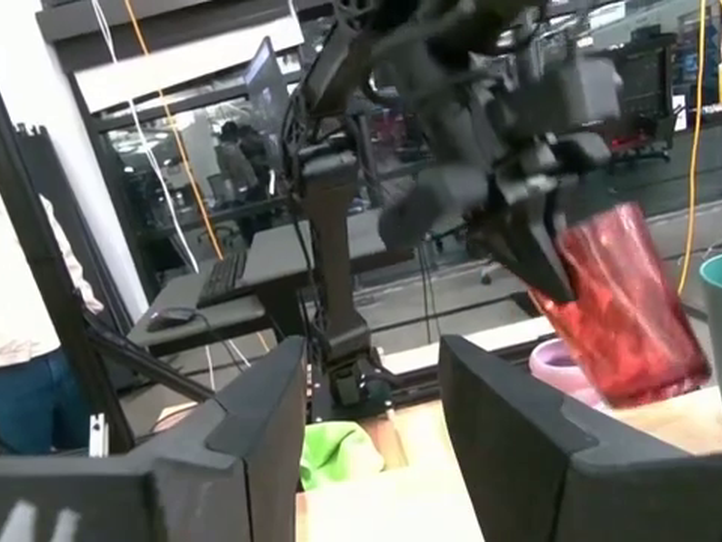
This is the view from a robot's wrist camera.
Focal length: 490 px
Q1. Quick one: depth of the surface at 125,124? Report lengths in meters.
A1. 3.493

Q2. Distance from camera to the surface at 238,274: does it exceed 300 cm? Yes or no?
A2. No

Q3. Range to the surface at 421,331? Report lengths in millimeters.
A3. 3110

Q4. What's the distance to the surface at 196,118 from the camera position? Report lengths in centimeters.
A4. 356.5

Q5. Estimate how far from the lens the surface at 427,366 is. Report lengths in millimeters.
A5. 828

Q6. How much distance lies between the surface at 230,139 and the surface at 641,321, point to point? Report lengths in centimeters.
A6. 368.5

